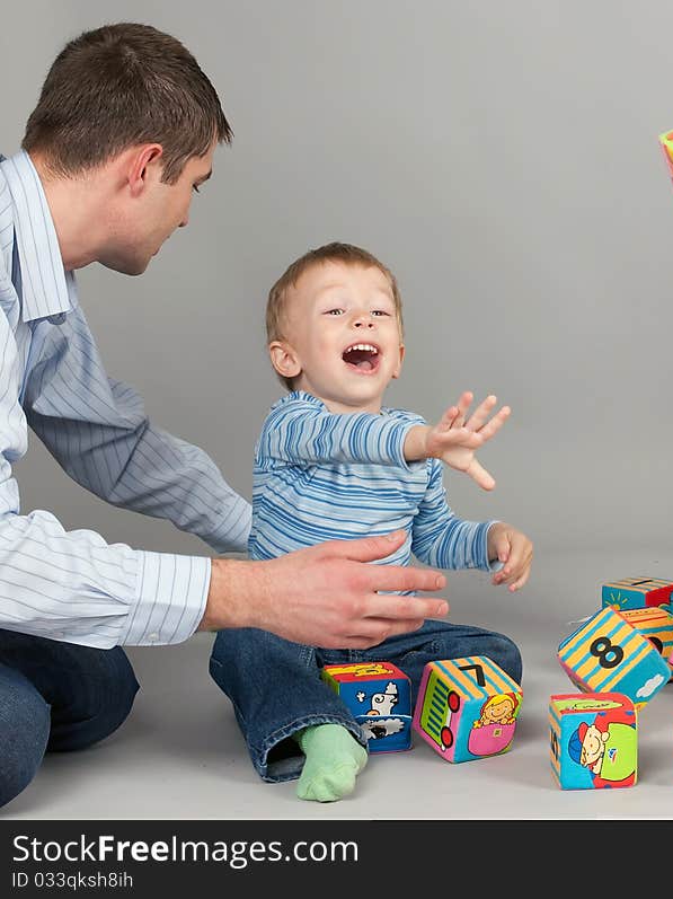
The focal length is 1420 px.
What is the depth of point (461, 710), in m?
1.85
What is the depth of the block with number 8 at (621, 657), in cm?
199.9
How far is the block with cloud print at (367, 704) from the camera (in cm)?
186.4
